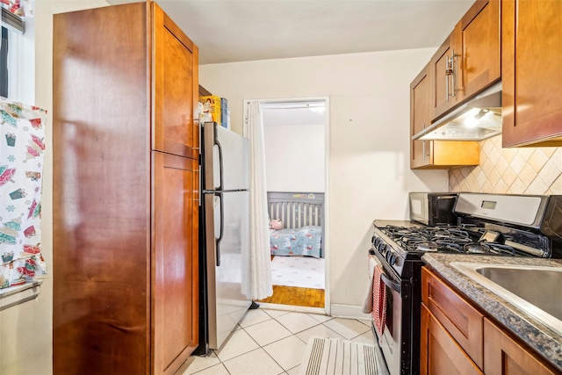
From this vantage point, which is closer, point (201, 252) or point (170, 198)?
point (170, 198)

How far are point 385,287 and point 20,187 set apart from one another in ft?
6.21

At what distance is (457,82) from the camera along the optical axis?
1417mm

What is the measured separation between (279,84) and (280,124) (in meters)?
2.43

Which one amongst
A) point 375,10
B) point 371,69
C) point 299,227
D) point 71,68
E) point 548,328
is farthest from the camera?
point 299,227

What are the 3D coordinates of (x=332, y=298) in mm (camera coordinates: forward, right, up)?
(2473, 487, -1049)

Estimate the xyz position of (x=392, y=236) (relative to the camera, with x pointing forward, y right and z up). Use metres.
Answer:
(1.64, 0.71, -0.31)

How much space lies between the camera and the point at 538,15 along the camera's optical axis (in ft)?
2.84

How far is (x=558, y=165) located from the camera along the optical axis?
1267 millimetres

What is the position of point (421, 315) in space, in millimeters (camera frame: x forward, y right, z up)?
(1233, 667, -607)

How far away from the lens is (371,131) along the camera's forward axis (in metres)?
2.43

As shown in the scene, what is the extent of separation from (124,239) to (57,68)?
0.97m

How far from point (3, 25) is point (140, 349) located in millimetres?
1699

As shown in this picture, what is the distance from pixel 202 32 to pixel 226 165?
1.14 m

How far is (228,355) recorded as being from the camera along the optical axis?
6.16 ft

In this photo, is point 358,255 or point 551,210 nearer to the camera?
point 551,210

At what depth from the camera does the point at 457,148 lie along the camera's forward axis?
1942mm

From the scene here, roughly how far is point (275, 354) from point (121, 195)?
150 cm

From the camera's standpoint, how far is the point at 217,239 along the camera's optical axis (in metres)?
1.83

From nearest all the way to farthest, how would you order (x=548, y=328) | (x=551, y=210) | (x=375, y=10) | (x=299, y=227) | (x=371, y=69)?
1. (x=548, y=328)
2. (x=551, y=210)
3. (x=375, y=10)
4. (x=371, y=69)
5. (x=299, y=227)

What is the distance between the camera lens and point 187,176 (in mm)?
1674

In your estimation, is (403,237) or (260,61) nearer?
(403,237)

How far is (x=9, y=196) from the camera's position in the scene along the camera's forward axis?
1.13 m
